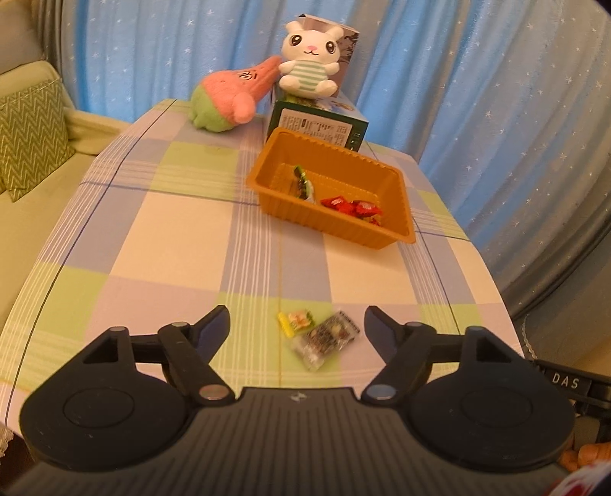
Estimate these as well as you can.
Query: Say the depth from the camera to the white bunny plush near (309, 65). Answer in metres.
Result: 0.499 metres.
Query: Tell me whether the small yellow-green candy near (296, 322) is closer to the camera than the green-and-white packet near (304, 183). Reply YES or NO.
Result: YES.
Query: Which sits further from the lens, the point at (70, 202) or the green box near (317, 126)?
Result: The green box near (317, 126).
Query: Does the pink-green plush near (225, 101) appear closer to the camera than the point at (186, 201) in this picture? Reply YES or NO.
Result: NO.
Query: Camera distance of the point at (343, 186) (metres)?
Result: 0.574 metres.
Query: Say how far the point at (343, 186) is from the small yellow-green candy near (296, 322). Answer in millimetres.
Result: 340 millimetres.
